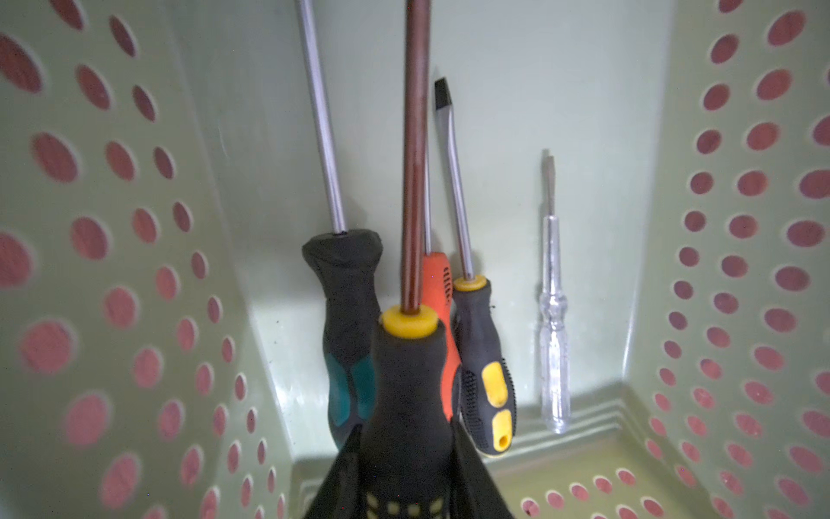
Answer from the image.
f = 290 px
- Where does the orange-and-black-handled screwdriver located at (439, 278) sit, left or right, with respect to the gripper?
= right
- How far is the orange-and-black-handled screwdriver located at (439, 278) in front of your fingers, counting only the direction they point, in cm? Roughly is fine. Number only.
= 4
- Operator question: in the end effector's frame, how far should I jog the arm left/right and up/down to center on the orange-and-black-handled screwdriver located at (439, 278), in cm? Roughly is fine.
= right 1, then up 3
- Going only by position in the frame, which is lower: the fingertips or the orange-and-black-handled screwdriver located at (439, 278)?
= the fingertips
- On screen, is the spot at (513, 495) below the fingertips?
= yes
